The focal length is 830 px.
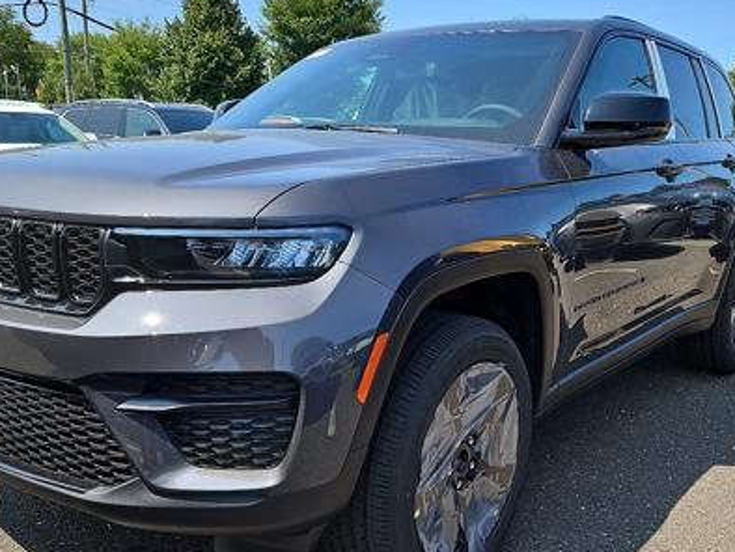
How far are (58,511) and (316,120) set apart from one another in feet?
5.61

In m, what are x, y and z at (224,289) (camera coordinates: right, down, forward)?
(-0.32, 0.03, 1.85)

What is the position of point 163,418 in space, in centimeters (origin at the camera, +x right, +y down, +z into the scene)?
(-45, 32, 183)

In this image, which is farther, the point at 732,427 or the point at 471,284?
the point at 732,427

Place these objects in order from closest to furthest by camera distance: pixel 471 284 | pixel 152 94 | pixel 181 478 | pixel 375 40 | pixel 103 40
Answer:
1. pixel 181 478
2. pixel 471 284
3. pixel 375 40
4. pixel 152 94
5. pixel 103 40

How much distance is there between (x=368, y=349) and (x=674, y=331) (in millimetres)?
2456

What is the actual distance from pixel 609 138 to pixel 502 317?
76 centimetres

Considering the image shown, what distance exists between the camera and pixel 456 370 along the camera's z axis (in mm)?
2212

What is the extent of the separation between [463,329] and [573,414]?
2003 millimetres

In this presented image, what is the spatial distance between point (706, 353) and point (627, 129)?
2.25 metres

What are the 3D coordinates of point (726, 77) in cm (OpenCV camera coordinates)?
(217, -120, 510)

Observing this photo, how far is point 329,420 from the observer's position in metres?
1.87

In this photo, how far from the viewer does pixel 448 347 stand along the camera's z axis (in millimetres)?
2198

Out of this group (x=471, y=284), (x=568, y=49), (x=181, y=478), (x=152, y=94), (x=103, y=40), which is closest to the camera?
(x=181, y=478)

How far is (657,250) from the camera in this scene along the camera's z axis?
3476mm

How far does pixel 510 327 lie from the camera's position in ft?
8.91

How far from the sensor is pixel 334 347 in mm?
1848

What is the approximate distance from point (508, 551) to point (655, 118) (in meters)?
1.54

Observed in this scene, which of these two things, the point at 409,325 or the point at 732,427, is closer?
the point at 409,325

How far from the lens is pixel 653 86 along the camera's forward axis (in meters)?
3.79

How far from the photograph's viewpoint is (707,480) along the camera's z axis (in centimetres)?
338

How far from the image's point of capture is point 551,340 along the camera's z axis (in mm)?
2698
